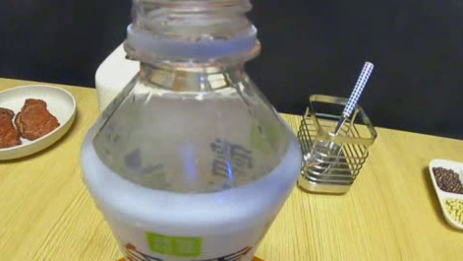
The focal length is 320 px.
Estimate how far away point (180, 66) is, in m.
0.070
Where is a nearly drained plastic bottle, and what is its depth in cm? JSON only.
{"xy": [189, 146], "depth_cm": 7.2}
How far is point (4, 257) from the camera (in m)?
0.248
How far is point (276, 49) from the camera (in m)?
0.505
